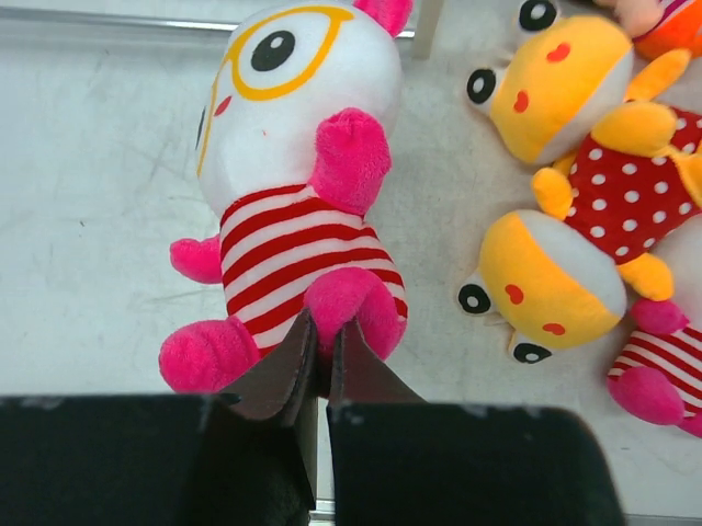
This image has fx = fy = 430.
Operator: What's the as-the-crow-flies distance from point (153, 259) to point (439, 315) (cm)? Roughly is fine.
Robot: 26 cm
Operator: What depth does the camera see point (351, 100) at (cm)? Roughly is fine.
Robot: 17 cm
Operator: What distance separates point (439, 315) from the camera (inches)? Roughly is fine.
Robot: 15 in
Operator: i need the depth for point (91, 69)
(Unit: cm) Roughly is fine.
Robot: 40 cm
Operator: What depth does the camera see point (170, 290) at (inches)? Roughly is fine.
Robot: 15 in
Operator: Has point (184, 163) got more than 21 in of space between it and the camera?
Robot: Nope
